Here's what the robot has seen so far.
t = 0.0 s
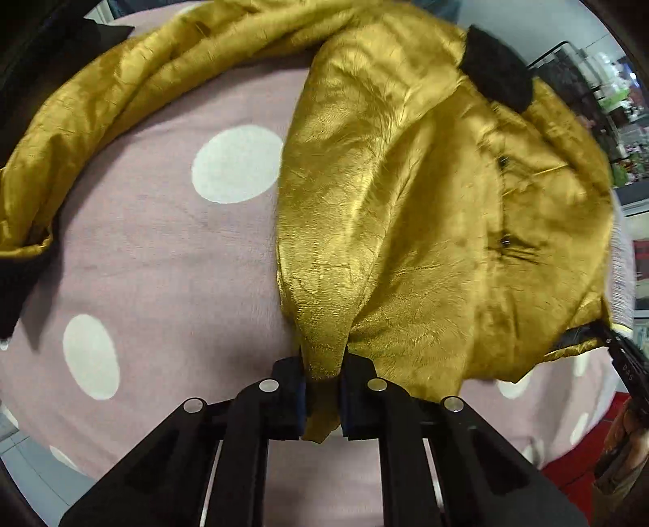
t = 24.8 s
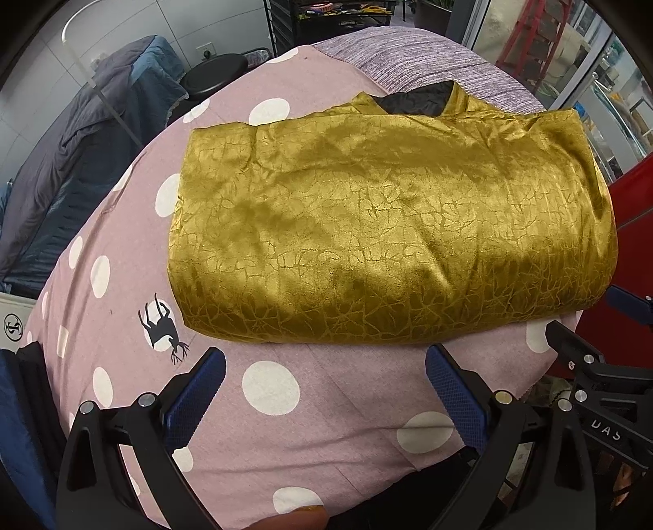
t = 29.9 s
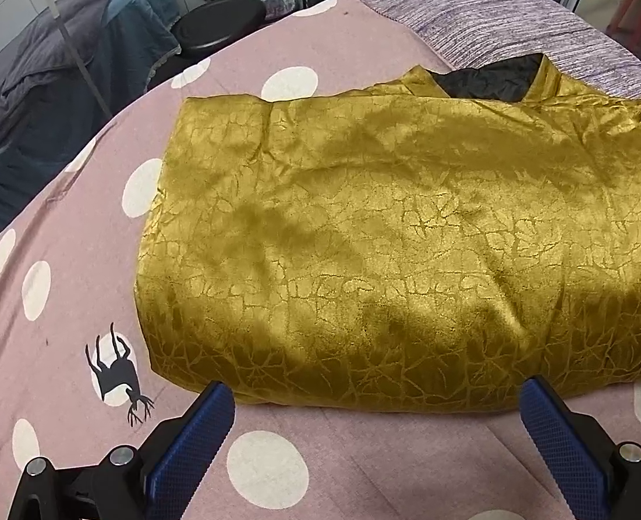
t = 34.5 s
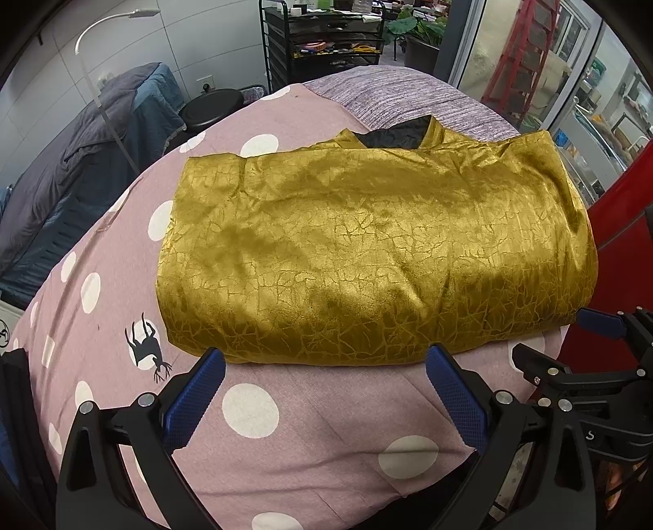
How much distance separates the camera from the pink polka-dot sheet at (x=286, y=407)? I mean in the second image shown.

24.5 centimeters

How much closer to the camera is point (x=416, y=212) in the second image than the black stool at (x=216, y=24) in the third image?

72.7 centimeters

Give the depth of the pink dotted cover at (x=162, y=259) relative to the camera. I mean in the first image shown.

14.7 centimeters

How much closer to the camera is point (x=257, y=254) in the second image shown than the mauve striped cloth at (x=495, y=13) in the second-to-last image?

10.2 centimeters

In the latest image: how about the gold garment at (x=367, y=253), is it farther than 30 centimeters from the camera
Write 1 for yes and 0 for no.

0

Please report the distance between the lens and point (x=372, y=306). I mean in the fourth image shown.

18.4 centimeters

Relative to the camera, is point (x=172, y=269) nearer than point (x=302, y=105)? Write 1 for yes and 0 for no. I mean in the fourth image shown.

1

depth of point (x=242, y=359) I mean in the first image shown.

15.1 centimeters

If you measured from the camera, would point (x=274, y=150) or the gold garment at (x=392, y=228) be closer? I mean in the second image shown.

The gold garment at (x=392, y=228)

